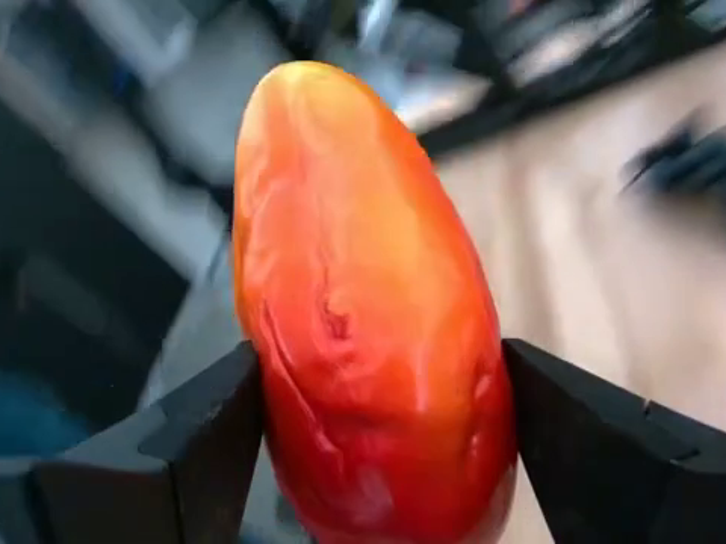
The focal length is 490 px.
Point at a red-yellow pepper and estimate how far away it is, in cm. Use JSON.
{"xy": [366, 310], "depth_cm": 8.6}
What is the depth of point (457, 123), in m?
0.60
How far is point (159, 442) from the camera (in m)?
0.06
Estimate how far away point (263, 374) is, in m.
0.09
